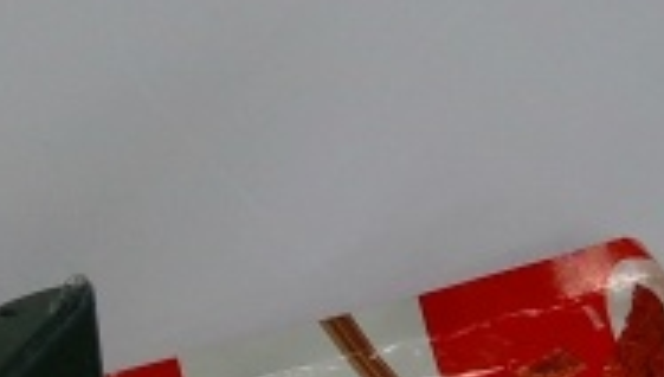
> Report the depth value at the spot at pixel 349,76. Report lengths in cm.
23.2 cm
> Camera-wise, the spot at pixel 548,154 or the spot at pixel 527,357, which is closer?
The spot at pixel 527,357
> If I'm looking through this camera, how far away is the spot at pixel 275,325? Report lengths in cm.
19.3 cm
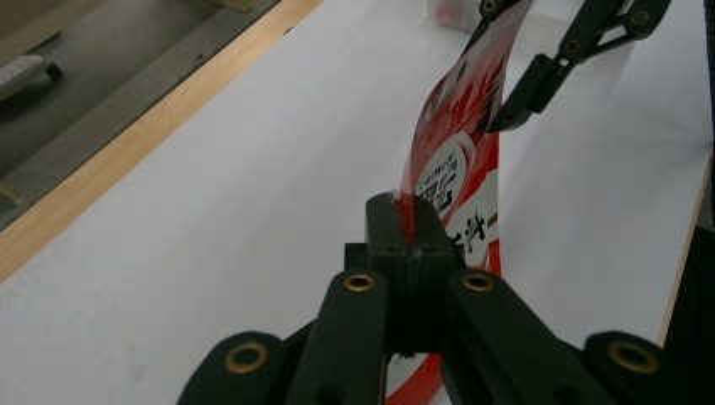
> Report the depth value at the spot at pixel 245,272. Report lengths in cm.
32.6 cm
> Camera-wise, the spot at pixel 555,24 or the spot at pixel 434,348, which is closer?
The spot at pixel 434,348
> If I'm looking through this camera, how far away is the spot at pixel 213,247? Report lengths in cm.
34.3 cm
